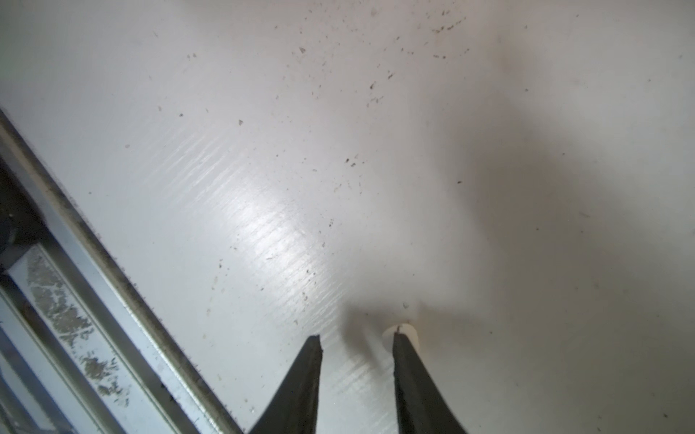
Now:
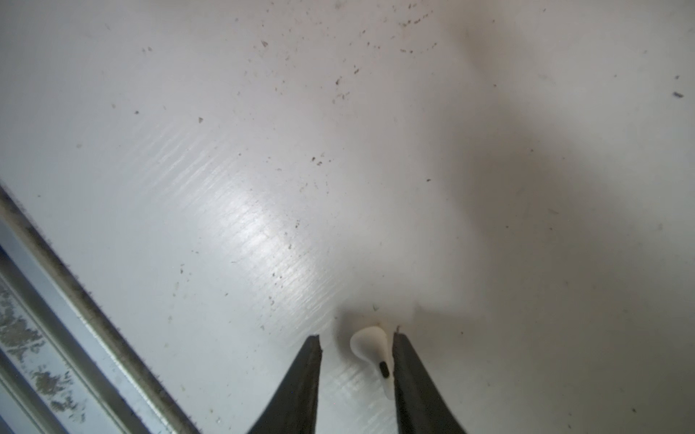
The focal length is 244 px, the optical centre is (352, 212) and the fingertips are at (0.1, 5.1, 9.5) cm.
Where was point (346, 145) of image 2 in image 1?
[379, 148]
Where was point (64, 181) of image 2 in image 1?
[113, 179]
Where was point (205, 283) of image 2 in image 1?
[242, 278]
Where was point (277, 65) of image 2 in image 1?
[313, 70]
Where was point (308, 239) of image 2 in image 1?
[341, 237]
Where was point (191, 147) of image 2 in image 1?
[231, 148]
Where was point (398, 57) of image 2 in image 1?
[431, 62]
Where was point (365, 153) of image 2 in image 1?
[398, 155]
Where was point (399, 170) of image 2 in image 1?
[430, 172]
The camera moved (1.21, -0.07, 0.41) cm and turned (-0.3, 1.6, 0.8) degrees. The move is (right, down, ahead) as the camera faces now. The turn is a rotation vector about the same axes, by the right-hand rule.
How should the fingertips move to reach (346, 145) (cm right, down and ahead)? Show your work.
In image 1: (379, 148)
Lens distortion: small
With the camera's turn undone = (379, 148) rotated by (0.3, -1.6, -0.8) degrees = (371, 146)
Disparity in x = 371 - 346 = 25 px
Pixels from centre = 371 - 352 = 19 px
Depth = (focal length * move right - pixels from centre * move ahead) / disparity = (244 * 1.21 - 19 * 0.41) / 25 = (295.24 - 7.79) / 25 = 287.45 / 25 = 11.5 cm
Right of the camera ~ -0.3 cm
Down from the camera ~ -2.9 cm
Offset = (right, down, depth) - fingertips = (-0.3, -2.9, 11.5) - (0.1, 5.1, 9.5) = (-0.4, -8.0, 2.0) cm
Between the fingers? no
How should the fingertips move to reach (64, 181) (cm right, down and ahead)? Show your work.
In image 1: (113, 179)
Lens distortion: small
With the camera's turn undone = (113, 179) rotated by (0.3, -1.6, -0.8) degrees = (99, 180)
Disparity in x = 99 - 64 = 35 px
Pixels from centre = 99 - 352 = -253 px
Depth = (focal length * move right - pixels from centre * move ahead) / disparity = (244 * 1.21 - (-253) * 0.41) / 35 = (295.24 - (-103.73)) / 35 = 398.97 / 35 = 11.4 cm
Right of the camera ~ -13.6 cm
Down from the camera ~ -1.4 cm
Offset = (right, down, depth) - fingertips = (-13.6, -1.4, 11.4) - (0.1, 5.1, 9.5) = (-13.7, -6.5, 1.9) cm
Between the fingers? no
